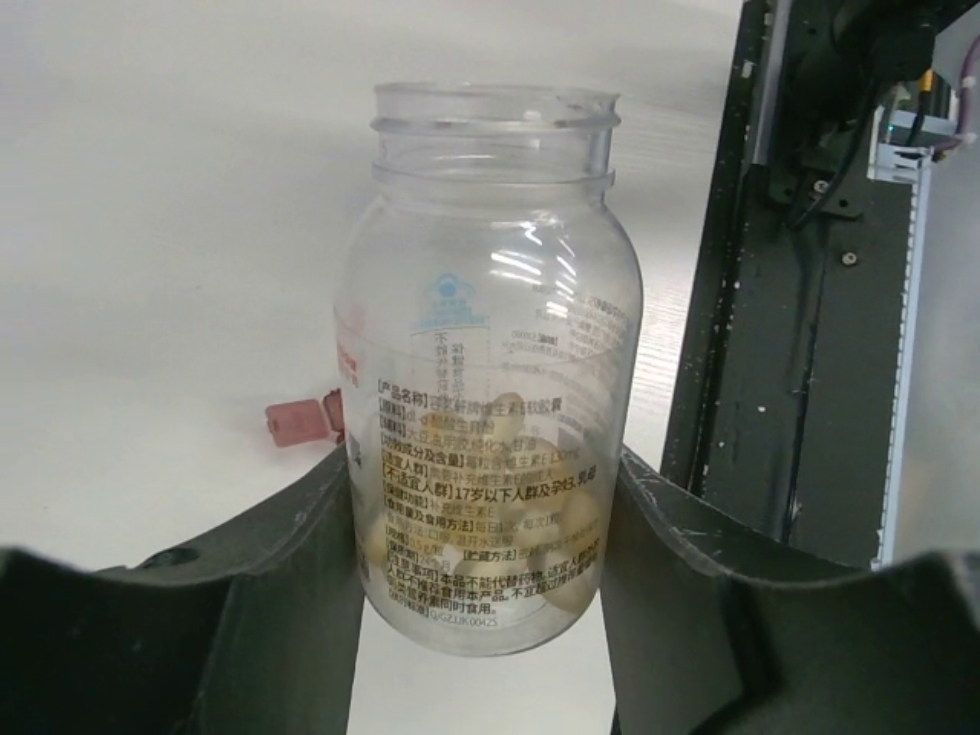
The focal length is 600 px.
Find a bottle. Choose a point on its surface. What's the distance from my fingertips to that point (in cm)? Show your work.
Where the fingertips would meet: at (487, 443), depth ≈ 14.9 cm
Bottle: at (487, 307), depth ≈ 8.8 cm
Ahead = object depth − fingertip depth = 8.8 − 14.9 = -6.1 cm
Right of the fingertips ≈ 0.1 cm
Down from the fingertips ≈ -2.7 cm
Straight-line distance = √(ahead² + right² + down²) = √((-6.1)² + 0.1² + (-2.7)²) = 6.7 cm
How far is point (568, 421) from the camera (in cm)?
9.5
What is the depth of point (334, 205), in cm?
45.4
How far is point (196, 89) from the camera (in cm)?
47.7
